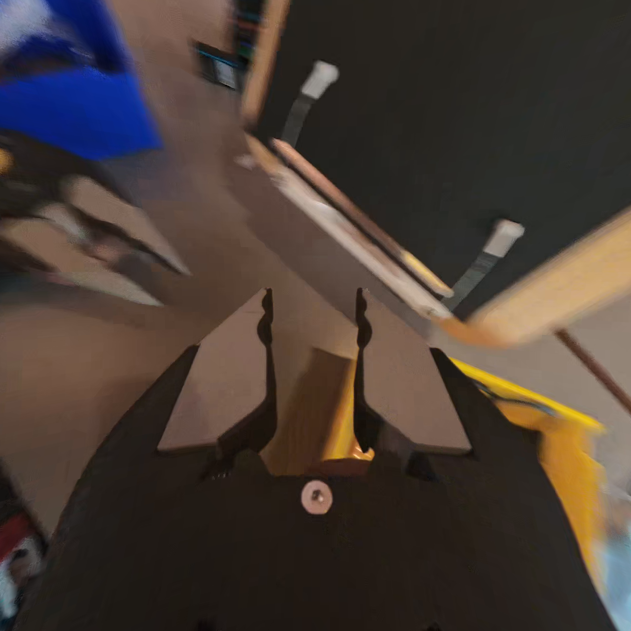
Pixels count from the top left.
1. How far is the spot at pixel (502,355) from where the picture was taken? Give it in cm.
Close to 35 centimetres.
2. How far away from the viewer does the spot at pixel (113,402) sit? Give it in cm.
It's roughly 27 centimetres from the lens.
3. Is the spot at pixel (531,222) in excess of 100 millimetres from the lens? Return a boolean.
true
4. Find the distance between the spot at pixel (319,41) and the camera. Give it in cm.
Around 21 centimetres.
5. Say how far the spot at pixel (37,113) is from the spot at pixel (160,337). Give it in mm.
247 millimetres
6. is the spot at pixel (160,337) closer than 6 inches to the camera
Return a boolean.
false
